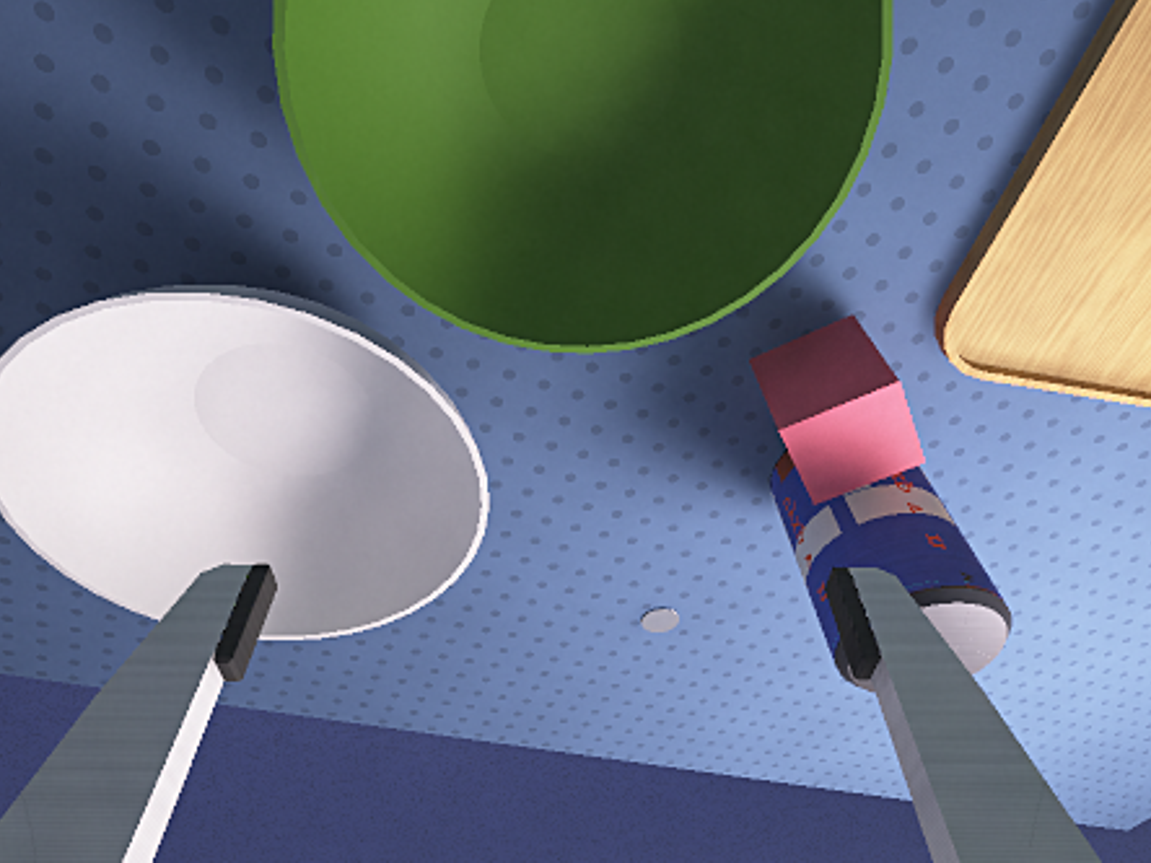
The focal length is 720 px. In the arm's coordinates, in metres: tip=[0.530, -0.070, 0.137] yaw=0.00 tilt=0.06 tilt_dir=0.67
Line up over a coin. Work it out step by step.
Coin: pixel (659, 620)
Spot straight below the gripper: (541, 129)
Offset right in the picture ≈ 0.074 m
Offset up in the picture ≈ -0.308 m
Picture right, in the arm's axes = (cos(yaw), sin(yaw)) = (cos(0.00), sin(0.00)) = (1.000, 0.000)
Picture up, in the arm's axes = (-sin(yaw), cos(yaw)) = (0.000, 1.000)
Move = offset right · picture right + offset up · picture up = 0.074 · (1.000, 0.000) + (-0.308) · (0.000, 1.000) = (0.074, -0.308) m
New position = tip + move = (0.530, -0.070) + (0.074, -0.308) = (0.604, -0.378) m
Length of the move = √(0.074² + (-0.308)²) = 0.317 m
Lined up before moving (within 0.02 m)? 0.317 ≥ 0.02, so no
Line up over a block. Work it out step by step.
Block: pixel (838, 410)
Spot straight below the gripper: (541, 129)
Offset right in the picture ≈ 0.121 m
Offset up in the picture ≈ -0.098 m
Picture right, in the arm's axes = (cos(yaw), sin(yaw)) = (cos(0.00), sin(0.00)) = (1.000, 0.000)
Picture up, in the arm's axes = (-sin(yaw), cos(yaw)) = (0.000, 1.000)
Move = offset right · picture right + offset up · picture up = 0.121 · (1.000, 0.000) + (-0.098) · (0.000, 1.000) = (0.121, -0.098) m
New position = tip + move = (0.530, -0.070) + (0.121, -0.098) = (0.651, -0.168) m
Length of the move = √(0.121² + (-0.098)²) = 0.156 m
Lined up before moving (within 0.02 m)? 0.156 ≥ 0.02, so no
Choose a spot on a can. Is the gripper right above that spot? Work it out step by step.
Can: pixel (900, 545)
Spot straight below the gripper: (541, 129)
Offset right in the picture ≈ 0.148 m
Offset up in the picture ≈ -0.145 m
Picture right, in the arm's axes = (cos(yaw), sin(yaw)) = (cos(0.00), sin(0.00)) = (1.000, 0.000)
Picture up, in the arm's axes = (-sin(yaw), cos(yaw)) = (0.000, 1.000)
Move = offset right · picture right + offset up · picture up = 0.148 · (1.000, 0.000) + (-0.145) · (0.000, 1.000) = (0.148, -0.145) m
New position = tip + move = (0.530, -0.070) + (0.148, -0.145) = (0.678, -0.215) m
Length of the move = √(0.148² + (-0.145)²) = 0.207 m
Lined up (within 0.02 m)? 0.207 ≥ 0.02, so no
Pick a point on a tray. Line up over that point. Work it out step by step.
Tray: pixel (1136, 200)
Spot straight below the gripper: (541, 129)
Offset right in the picture ≈ 0.251 m
Offset up in the picture ≈ -0.025 m
Picture right, in the arm's axes = (cos(yaw), sin(yaw)) = (cos(0.00), sin(0.00)) = (1.000, 0.000)
Picture up, in the arm's axes = (-sin(yaw), cos(yaw)) = (0.000, 1.000)
Move = offset right · picture right + offset up · picture up = 0.251 · (1.000, 0.000) + (-0.025) · (0.000, 1.000) = (0.251, -0.025) m
New position = tip + move = (0.530, -0.070) + (0.251, -0.025) = (0.781, -0.095) m
Length of the move = √(0.251² + (-0.025)²) = 0.252 m
Lined up before moving (within 0.02 m)? 0.252 ≥ 0.02, so no
